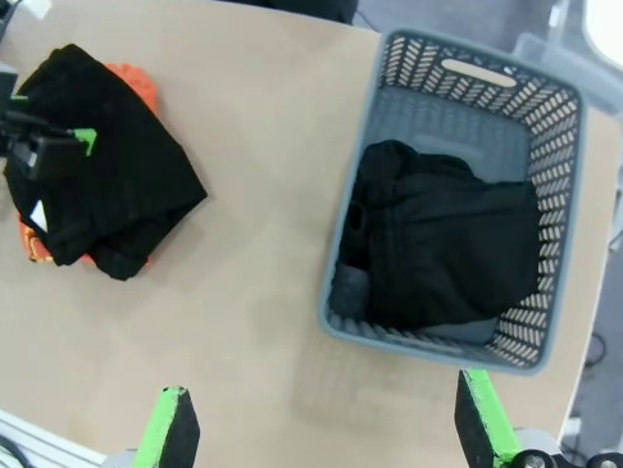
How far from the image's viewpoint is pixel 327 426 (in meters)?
0.51

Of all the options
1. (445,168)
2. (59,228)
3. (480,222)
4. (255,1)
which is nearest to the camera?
(480,222)

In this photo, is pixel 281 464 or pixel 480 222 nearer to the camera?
pixel 480 222

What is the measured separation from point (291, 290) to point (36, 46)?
0.51 meters

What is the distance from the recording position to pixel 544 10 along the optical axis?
4.908 ft

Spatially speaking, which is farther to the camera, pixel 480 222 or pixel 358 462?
pixel 358 462

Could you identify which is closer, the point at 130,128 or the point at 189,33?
the point at 130,128

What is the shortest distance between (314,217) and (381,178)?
0.11m

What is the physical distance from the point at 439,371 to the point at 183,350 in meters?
0.30

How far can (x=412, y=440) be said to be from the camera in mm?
502

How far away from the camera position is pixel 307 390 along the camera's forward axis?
1.671 ft

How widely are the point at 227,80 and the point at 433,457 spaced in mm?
519

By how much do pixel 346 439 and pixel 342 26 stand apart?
50.3cm

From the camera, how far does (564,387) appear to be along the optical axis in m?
0.50

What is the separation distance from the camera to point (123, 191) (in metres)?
0.44

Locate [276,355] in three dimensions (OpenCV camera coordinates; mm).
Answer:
(-41, 136, 513)

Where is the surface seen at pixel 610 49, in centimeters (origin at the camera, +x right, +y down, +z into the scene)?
(43.4, -28.5, 55.3)

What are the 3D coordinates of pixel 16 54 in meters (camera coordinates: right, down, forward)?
(-0.439, -0.272, 0.556)

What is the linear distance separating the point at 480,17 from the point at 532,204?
1.38 metres

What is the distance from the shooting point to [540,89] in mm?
442

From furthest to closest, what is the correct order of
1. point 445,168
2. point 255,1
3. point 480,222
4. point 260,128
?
point 255,1 > point 260,128 > point 445,168 > point 480,222

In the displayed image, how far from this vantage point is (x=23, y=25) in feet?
1.84

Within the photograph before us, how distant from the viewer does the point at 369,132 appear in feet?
1.75
